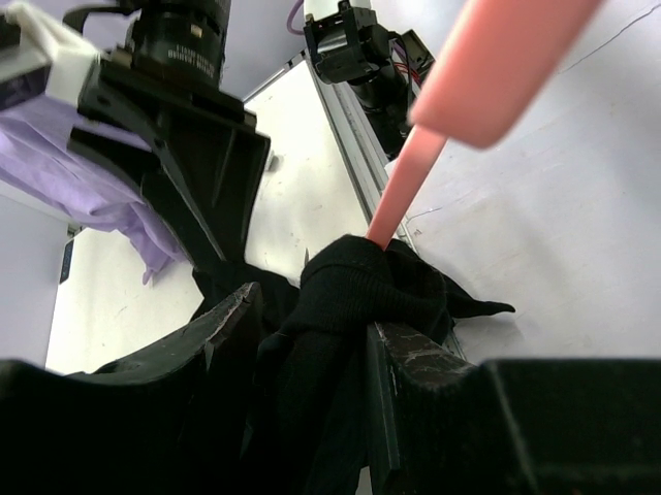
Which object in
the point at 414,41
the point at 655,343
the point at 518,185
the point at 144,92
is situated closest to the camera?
the point at 144,92

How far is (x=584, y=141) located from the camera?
0.405m

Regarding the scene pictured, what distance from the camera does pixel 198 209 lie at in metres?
0.235

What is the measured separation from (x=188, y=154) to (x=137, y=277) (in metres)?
0.568

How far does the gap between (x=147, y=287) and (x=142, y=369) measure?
2.249ft

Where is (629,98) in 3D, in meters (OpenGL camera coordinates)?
(0.306, 0.153, -0.399)

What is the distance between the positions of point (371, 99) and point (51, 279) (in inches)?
31.22

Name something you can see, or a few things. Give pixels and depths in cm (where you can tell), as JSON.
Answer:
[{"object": "hanger", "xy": [485, 72]}, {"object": "t-shirt", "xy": [363, 285], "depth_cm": 12.4}]

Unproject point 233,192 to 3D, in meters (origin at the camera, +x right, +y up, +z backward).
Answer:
(-0.055, 0.036, -0.249)

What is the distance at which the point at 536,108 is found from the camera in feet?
1.464

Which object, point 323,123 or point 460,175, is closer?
point 460,175

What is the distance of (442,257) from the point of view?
43.5cm

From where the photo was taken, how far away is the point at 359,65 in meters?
0.460

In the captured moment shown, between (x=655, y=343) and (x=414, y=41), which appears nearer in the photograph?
(x=655, y=343)

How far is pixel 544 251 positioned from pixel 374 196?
21.1cm

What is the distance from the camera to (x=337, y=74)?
0.477 m

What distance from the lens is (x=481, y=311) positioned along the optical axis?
0.378 m

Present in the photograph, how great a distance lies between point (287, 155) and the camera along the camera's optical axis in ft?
2.087
